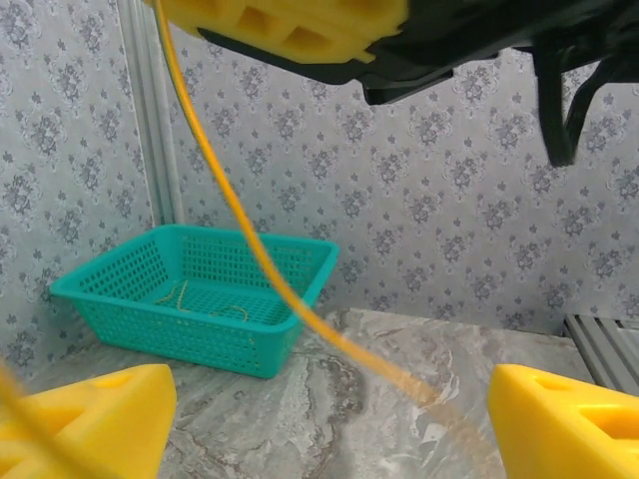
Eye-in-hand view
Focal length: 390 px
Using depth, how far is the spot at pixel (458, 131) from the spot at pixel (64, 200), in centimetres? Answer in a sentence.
Measured in 3D, the distance from the spot at pixel (458, 131) to the spot at pixel (64, 200) is 58.2 centimetres.
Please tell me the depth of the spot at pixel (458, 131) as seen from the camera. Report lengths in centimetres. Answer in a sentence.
The spot at pixel (458, 131) sits 58.8 centimetres from the camera.
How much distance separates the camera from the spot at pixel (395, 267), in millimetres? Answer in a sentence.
From the viewpoint of this photo, the spot at pixel (395, 267) is 696 millimetres away.
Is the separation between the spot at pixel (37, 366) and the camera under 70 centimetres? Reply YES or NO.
YES
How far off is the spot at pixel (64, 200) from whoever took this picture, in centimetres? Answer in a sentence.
In this image, the depth of the spot at pixel (64, 200) is roughly 55.0 centimetres.
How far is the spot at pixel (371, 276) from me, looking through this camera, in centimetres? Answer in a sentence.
The distance from the camera to the spot at pixel (371, 276) is 71.5 centimetres.
